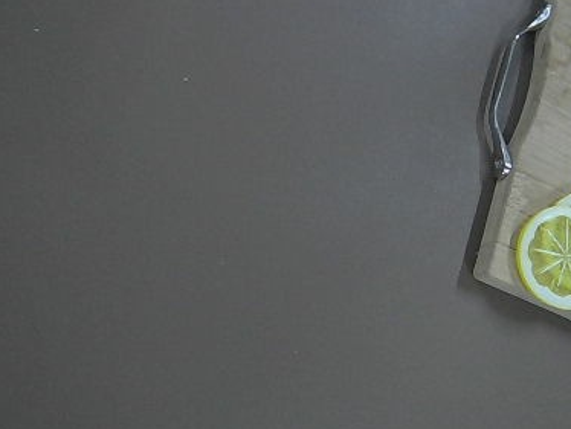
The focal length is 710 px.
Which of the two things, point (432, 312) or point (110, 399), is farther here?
point (432, 312)

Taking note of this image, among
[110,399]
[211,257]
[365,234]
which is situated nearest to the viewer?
[110,399]

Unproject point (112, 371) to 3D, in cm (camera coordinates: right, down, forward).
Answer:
(-7.9, 7.2, 33.0)

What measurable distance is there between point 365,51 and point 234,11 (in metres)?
0.07

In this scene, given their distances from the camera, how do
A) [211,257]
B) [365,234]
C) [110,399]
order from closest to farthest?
[110,399]
[211,257]
[365,234]

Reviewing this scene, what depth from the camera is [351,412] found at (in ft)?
1.19

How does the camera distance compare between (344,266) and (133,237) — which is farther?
(344,266)

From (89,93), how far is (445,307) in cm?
21.5

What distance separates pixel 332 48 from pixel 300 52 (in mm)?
19

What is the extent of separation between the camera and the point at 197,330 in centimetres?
34.5

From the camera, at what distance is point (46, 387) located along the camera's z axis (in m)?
0.32

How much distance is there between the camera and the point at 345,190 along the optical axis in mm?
380

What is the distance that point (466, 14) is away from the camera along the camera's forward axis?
42.2cm

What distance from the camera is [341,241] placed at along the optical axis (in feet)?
1.23

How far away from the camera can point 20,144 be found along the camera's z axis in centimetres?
33.4

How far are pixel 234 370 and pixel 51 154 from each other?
5.22 inches

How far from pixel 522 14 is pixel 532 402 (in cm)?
23.6

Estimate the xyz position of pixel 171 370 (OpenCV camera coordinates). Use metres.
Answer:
(-0.053, 0.073, 0.338)

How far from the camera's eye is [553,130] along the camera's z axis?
1.337ft

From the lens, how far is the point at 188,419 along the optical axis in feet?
1.10

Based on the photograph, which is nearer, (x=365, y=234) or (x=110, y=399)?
(x=110, y=399)

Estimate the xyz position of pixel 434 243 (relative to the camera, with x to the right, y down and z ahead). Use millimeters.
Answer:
(83, 16, 392)

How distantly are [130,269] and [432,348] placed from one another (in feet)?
0.54
